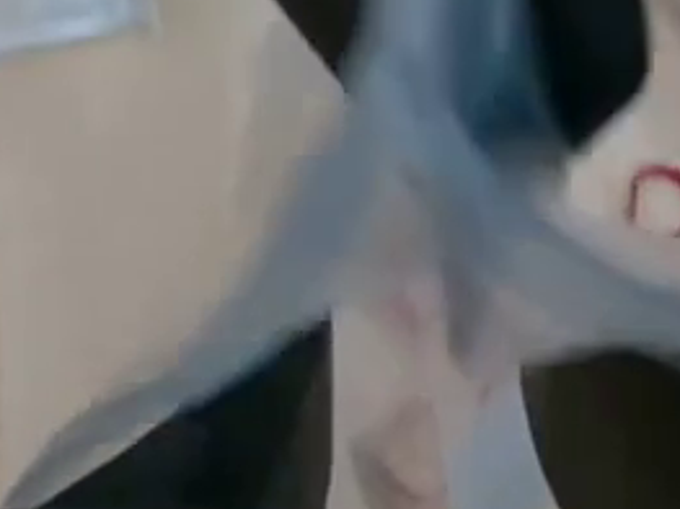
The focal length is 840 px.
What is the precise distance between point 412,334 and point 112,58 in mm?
153

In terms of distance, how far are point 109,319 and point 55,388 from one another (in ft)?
0.081

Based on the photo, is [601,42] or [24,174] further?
[24,174]

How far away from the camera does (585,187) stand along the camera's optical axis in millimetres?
281

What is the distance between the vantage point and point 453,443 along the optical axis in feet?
0.763

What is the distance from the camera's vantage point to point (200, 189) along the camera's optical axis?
275mm

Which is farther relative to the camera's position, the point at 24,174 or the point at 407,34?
the point at 24,174

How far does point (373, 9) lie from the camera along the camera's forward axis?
0.042m

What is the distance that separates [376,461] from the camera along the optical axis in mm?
230

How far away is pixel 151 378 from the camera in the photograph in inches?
9.39

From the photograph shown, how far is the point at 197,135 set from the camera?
0.287m

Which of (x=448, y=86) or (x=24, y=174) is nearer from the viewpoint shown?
(x=448, y=86)

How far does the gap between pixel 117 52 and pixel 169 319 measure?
115mm

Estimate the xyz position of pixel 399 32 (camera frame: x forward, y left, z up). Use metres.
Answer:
(0.041, -0.003, 0.011)

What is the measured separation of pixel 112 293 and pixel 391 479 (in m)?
0.099

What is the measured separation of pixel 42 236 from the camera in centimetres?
26.4

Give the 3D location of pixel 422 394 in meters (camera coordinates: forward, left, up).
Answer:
(0.239, -0.023, -0.039)

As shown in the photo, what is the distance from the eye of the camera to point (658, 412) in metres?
0.073

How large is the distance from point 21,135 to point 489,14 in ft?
0.897

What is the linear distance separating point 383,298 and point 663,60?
0.495 feet

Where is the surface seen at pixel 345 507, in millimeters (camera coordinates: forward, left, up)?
(223, -1, -65)
